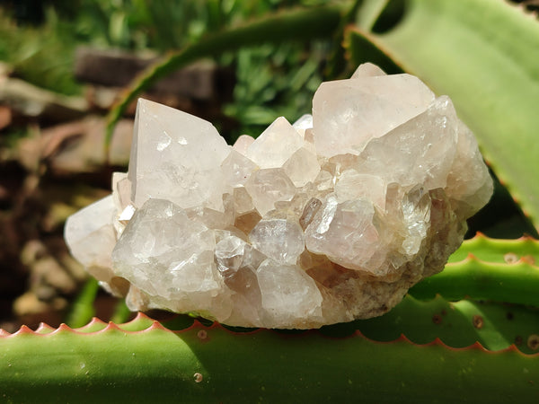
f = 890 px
Find which of the aloe leaf at pixel column 236, row 40 and the white quartz crystal at pixel column 288, row 207 lies farther from the camera.

the aloe leaf

Distance from the aloe leaf at pixel column 236, row 40 to the white quartz crystal at pixel column 288, row 207?

roughly 0.232 m

Where along the depth axis is the spot at column 357, row 53, counting from the camera?

roughly 0.345 m

Along the camera's depth axis, how much farther is the spot at column 524, row 25 than the spot at column 380, row 302?

roughly 0.061 m

In this image, is the spot at column 477, row 301 over 0.13 m away from the camera? (Y/N)

Y

